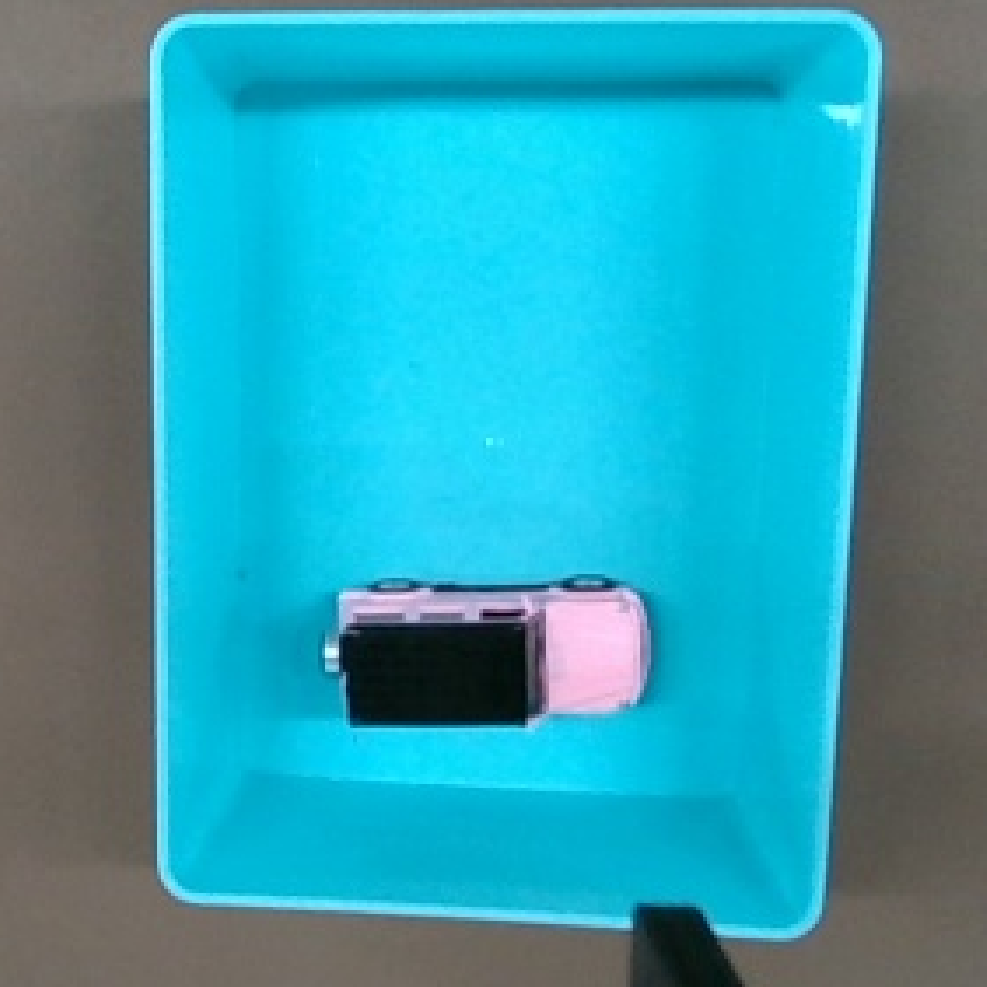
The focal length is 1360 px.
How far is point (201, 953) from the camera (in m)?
0.616
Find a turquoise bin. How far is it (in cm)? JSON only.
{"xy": [516, 278], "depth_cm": 55.7}
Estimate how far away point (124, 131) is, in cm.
56.9
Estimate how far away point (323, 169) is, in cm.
56.0
